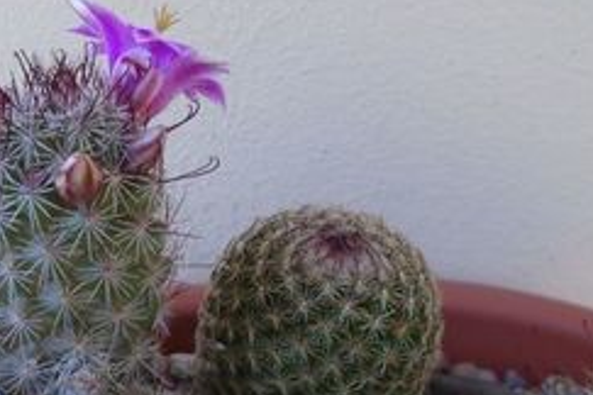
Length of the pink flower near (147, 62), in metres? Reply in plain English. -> Based on the photo, the length of the pink flower near (147, 62) is estimated at 0.038 m.
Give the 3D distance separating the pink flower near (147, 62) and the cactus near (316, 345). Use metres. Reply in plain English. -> From the pink flower near (147, 62) to the cactus near (316, 345) it is 0.078 m.
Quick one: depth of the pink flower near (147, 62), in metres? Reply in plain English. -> The range from the camera to the pink flower near (147, 62) is 0.328 m.
